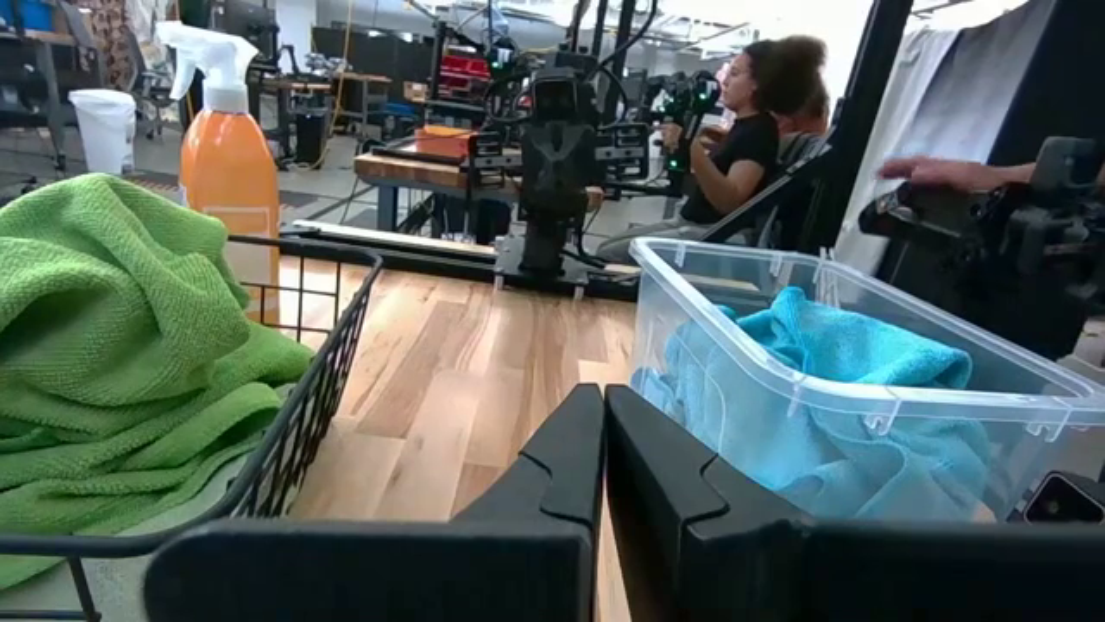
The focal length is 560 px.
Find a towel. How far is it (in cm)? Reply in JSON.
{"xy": [144, 370], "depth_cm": 22.9}
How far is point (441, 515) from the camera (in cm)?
34.4
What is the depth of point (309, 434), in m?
0.324
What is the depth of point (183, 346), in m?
0.230
